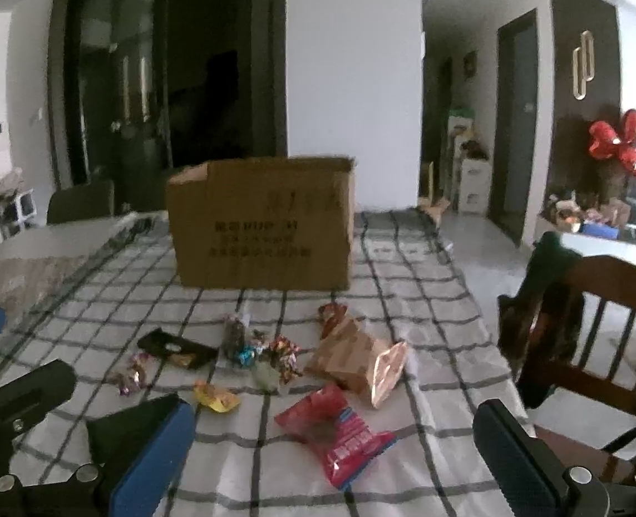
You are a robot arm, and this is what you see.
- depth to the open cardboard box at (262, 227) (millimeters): 401
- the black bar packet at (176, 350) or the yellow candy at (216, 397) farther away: black bar packet
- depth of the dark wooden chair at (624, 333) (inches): 13.6
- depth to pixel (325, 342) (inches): 11.9
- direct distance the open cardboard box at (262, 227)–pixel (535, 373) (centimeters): 44.6
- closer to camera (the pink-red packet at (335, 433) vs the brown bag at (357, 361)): pink-red packet
